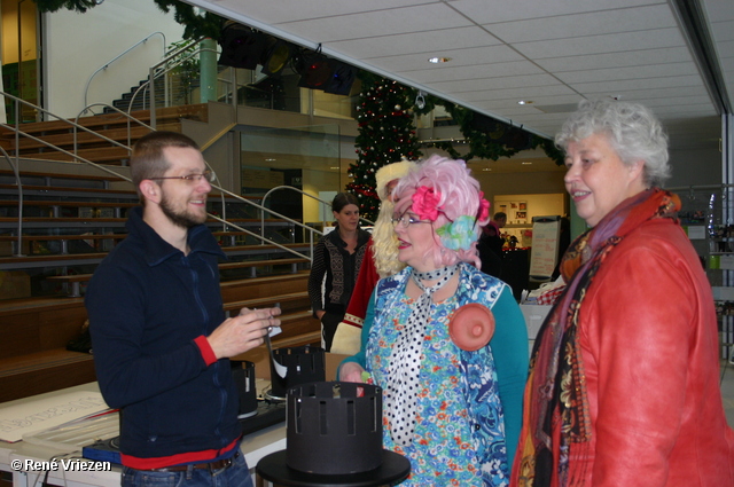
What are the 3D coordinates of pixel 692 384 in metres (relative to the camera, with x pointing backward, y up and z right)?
(-1.30, -0.27, 0.62)

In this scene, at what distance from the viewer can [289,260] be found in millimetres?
8516

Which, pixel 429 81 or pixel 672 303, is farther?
pixel 429 81

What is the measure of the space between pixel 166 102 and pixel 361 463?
375 inches

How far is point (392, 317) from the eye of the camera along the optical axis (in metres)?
1.89

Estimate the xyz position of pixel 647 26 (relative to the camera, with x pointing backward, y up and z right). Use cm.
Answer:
(-461, 146, 189)

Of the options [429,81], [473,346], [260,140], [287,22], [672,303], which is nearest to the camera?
[672,303]

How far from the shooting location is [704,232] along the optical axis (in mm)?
7754

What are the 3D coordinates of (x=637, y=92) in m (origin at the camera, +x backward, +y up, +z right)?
(-7.02, 1.55, 2.76)

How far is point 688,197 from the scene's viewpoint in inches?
318

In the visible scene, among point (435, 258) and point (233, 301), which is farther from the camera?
point (233, 301)

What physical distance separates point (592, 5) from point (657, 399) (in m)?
3.51

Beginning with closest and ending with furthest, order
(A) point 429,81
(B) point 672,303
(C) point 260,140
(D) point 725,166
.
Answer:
(B) point 672,303, (A) point 429,81, (D) point 725,166, (C) point 260,140

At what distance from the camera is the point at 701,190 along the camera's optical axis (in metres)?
8.75

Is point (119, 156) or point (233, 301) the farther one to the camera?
point (119, 156)

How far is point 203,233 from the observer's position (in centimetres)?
186

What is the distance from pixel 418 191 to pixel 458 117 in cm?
700

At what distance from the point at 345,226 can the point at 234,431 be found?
2947 millimetres

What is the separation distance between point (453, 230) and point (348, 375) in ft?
1.61

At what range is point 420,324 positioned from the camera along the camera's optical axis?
1.82 meters

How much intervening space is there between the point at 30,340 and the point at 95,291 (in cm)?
403

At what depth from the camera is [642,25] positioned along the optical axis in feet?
15.0

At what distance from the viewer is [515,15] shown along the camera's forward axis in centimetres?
440
